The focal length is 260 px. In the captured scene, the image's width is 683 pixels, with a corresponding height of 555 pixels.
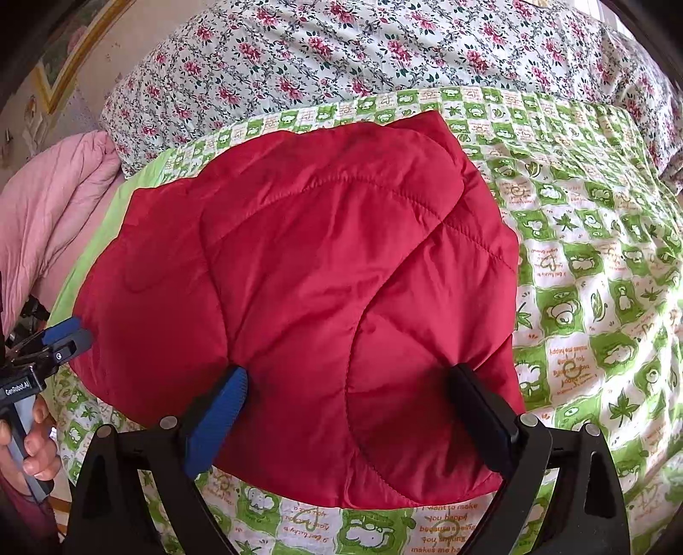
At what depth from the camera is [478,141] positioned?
295 mm

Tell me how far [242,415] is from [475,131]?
459mm

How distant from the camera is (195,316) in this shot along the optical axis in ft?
0.412

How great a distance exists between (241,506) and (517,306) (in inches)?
9.69

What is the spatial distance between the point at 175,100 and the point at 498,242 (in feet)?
2.363

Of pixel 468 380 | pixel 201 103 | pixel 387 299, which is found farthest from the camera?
pixel 201 103

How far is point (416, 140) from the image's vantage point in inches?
6.28

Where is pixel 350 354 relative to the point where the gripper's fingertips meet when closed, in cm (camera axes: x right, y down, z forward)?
(0.1, -1.0, -2.1)

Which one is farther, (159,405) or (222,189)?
(222,189)

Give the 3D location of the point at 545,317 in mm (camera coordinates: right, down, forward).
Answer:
(140, 18, 145)

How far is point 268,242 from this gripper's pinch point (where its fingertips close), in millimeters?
76

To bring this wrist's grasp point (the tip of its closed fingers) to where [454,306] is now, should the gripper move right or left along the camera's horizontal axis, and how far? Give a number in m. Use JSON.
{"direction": "right", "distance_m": 0.049}

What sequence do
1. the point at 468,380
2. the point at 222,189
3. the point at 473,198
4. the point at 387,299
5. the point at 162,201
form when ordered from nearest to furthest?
the point at 468,380 < the point at 387,299 < the point at 473,198 < the point at 222,189 < the point at 162,201

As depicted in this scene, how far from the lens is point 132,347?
127 mm

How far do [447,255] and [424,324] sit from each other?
0.124 ft

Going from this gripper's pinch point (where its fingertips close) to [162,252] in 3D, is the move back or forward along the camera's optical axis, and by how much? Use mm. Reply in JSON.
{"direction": "forward", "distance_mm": 34}

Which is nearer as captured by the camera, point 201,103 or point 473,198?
point 473,198

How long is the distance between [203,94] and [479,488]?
0.735m

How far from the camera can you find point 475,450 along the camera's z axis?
8.1 centimetres

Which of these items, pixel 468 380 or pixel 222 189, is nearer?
pixel 468 380

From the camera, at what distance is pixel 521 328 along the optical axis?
148 mm

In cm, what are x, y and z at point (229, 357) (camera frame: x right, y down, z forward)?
(-5.6, 3.2, 11.5)

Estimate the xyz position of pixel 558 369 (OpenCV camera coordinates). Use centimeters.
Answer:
(13.4, 4.9, 12.0)

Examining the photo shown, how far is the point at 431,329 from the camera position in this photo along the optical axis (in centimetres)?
10.9

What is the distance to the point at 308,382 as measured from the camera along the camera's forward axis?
10.6 centimetres

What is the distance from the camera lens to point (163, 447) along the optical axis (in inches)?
2.05

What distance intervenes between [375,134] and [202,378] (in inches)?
7.72
